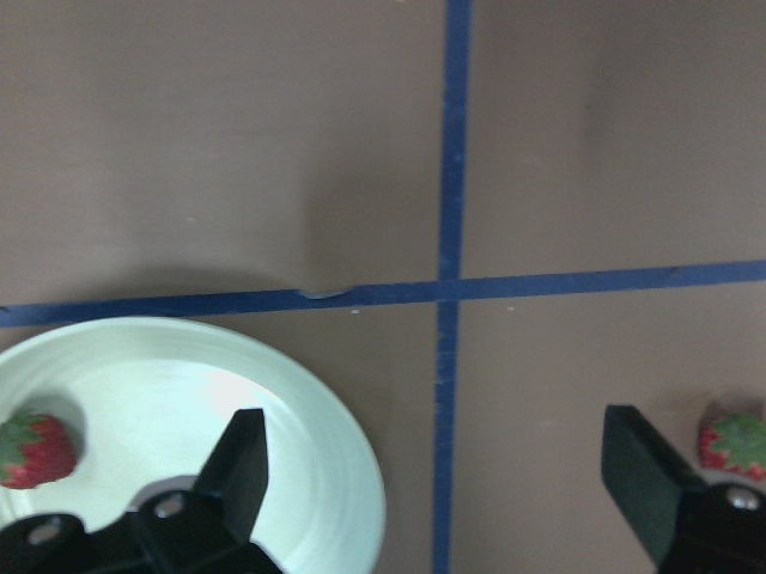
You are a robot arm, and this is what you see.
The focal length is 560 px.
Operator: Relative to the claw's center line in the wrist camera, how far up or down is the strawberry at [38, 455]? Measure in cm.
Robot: 4.5 centimetres down.
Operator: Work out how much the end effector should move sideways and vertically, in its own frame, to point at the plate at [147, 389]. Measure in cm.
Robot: 11.9 centimetres to the left / 2.3 centimetres down.
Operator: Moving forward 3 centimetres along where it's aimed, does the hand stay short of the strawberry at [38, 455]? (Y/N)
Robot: Y.
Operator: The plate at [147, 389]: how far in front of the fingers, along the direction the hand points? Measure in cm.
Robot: Roughly 7.7 centimetres.
